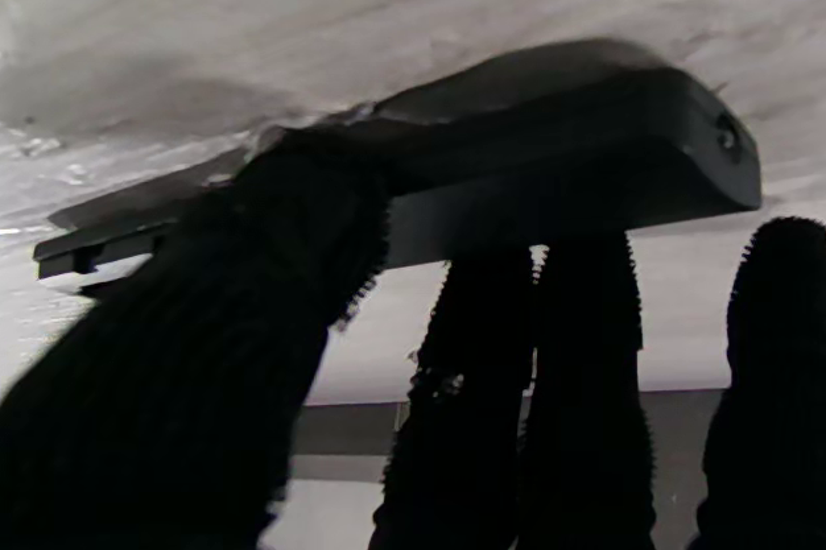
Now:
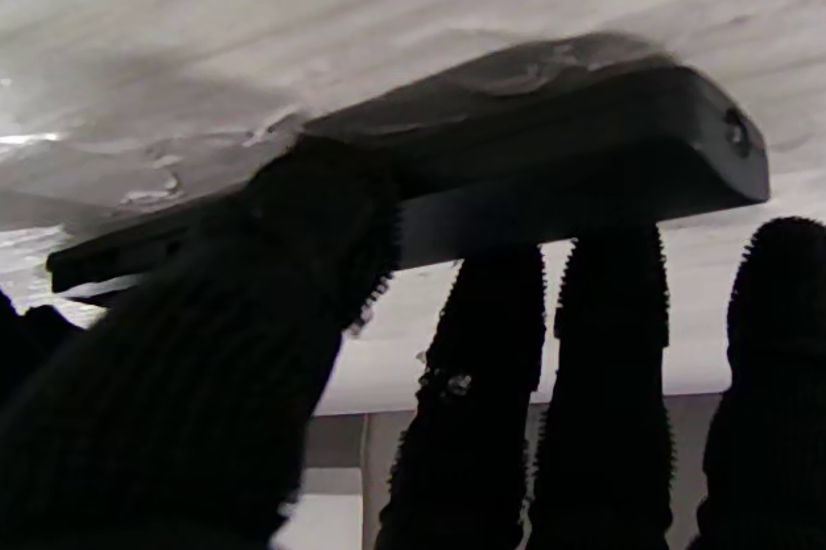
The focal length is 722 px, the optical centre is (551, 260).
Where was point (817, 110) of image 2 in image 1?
out of view
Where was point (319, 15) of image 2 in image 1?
out of view
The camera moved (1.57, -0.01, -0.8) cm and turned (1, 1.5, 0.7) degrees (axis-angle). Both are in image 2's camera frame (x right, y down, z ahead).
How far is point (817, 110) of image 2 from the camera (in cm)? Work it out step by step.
Same point in image 1: out of view, so can't triangulate
Depth by eye ~ 10.6 cm
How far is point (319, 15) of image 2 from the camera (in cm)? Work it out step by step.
Same point in image 1: out of view, so can't triangulate
Depth by eye ~ 8.4 cm
